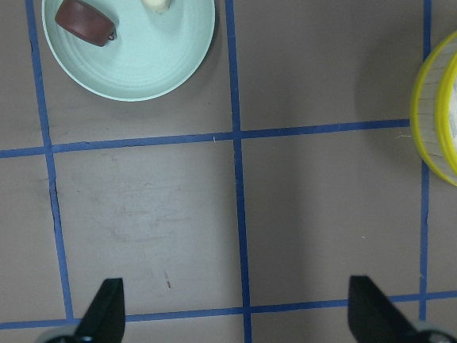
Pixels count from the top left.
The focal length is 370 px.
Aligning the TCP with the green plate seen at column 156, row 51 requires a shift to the left.
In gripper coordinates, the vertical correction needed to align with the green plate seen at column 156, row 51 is 15.2 centimeters up.
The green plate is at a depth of 45.2 centimeters.
